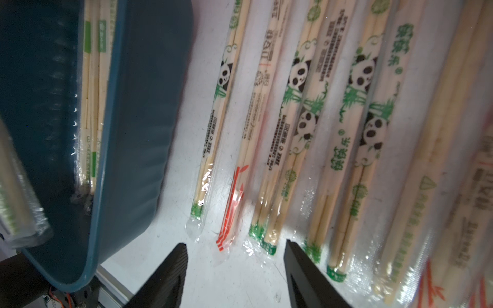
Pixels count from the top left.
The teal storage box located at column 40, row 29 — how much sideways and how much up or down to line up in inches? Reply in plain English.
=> The offset is 7.9 in left and 4.5 in up.
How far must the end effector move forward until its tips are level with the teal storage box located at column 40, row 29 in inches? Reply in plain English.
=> 5.6 in from the fingertips.
